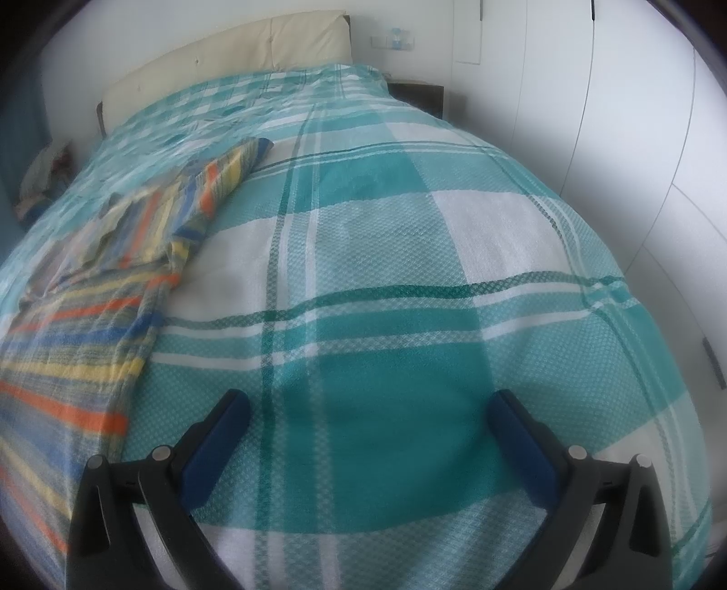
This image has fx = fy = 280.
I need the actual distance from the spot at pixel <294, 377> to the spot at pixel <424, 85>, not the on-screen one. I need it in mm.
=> Around 1493mm.
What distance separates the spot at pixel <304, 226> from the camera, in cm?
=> Around 15.0cm.
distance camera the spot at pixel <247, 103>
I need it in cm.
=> 75.6cm or so.
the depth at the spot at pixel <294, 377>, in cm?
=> 9.6cm from the camera.
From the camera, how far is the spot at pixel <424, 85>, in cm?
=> Somewhere near 101.4cm.
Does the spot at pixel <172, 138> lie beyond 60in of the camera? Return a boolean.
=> false
